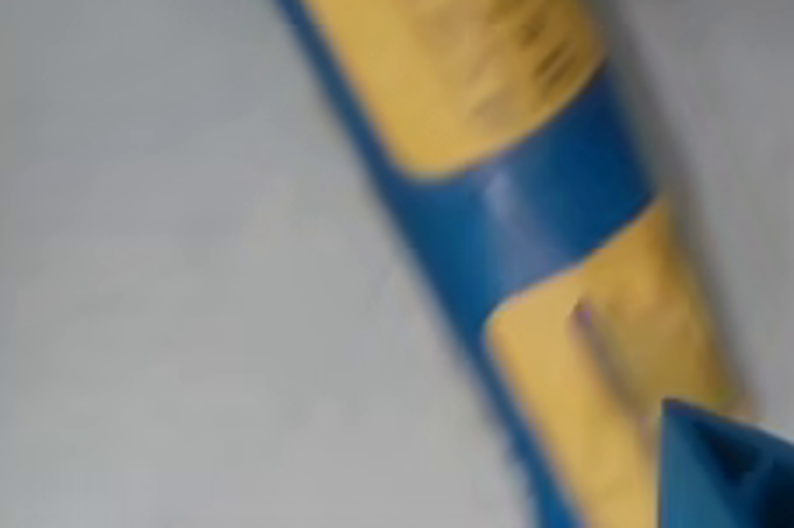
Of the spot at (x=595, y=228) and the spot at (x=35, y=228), the spot at (x=595, y=228) is higher.
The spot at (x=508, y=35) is 0.027 metres above the table.
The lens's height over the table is 0.316 metres.
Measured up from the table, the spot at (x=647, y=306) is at 0.024 metres.
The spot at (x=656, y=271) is 0.023 metres above the table.
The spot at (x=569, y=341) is 0.026 metres above the table.
